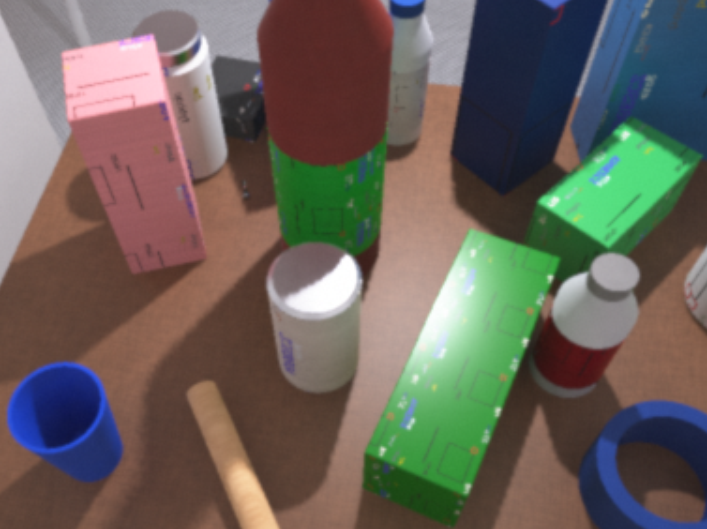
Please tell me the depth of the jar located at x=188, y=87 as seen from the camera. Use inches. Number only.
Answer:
25.4
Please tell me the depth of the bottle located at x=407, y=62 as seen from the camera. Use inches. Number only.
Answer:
27.0
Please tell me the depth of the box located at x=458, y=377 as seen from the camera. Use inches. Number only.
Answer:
21.1
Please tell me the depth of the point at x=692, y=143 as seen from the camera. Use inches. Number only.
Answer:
28.8
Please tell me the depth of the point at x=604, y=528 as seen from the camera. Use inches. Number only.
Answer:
21.3
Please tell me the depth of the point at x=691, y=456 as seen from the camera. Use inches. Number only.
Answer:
22.5
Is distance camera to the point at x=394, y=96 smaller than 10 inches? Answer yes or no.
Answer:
no
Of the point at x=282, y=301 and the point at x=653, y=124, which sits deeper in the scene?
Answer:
point at x=653, y=124
